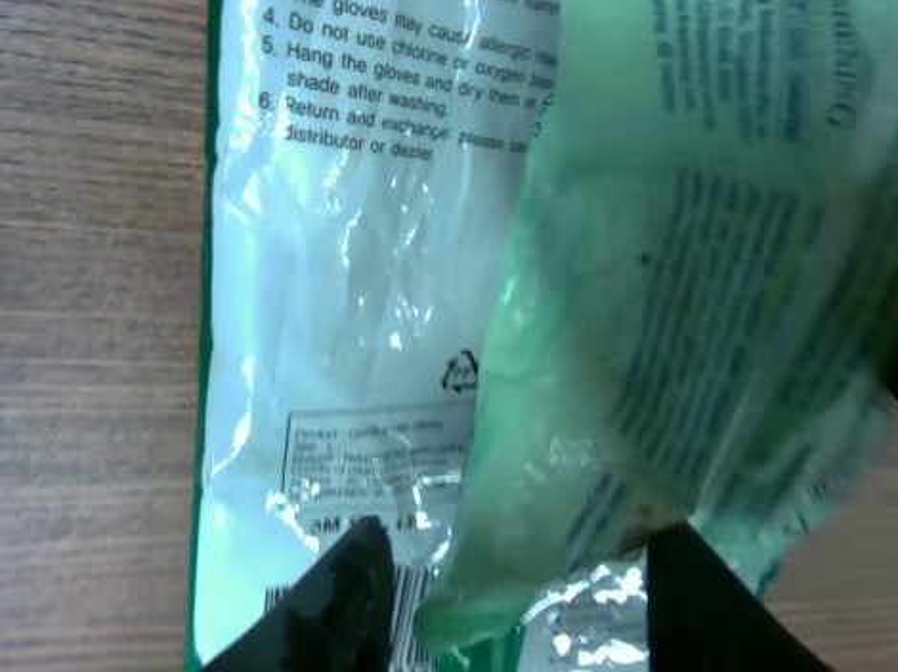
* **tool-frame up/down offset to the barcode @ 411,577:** Down by 25 mm
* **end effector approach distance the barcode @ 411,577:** 16 mm
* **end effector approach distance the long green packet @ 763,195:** 18 mm
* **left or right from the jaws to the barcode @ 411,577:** Left
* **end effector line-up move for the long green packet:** Right by 36 mm, up by 50 mm
